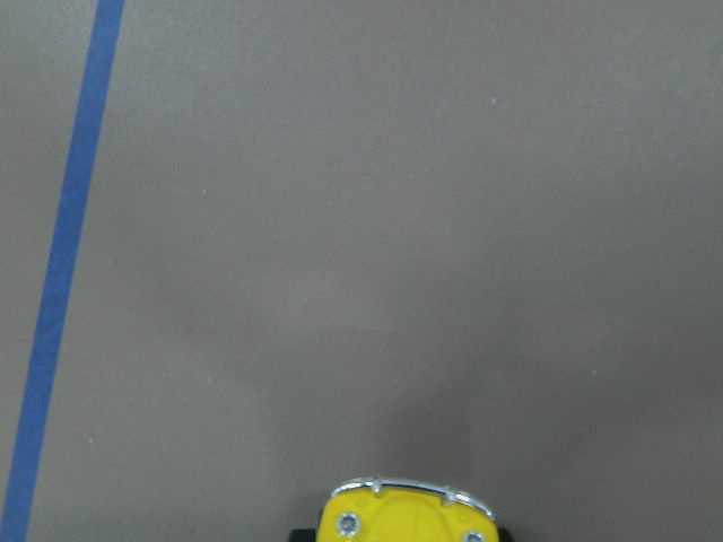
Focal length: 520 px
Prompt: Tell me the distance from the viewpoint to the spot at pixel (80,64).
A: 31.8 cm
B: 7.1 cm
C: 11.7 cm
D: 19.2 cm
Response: D

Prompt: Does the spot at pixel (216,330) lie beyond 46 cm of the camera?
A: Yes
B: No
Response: B

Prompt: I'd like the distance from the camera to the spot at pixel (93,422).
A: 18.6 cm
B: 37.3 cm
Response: A

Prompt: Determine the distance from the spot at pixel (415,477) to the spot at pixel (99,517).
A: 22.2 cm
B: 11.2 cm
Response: B

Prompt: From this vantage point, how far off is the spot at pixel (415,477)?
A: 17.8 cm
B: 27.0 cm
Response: A

